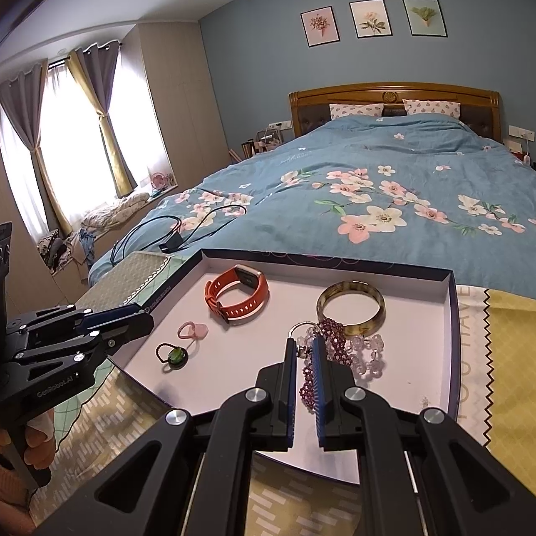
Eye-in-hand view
<question>More than 4.4 centimetres wide: is that true of the orange watch at (246, 275)?</question>
<answer>yep</answer>
<question>How far back from the lens is the orange watch at (246, 275) in centimetres?</question>
<answer>Around 26.5 centimetres.</answer>
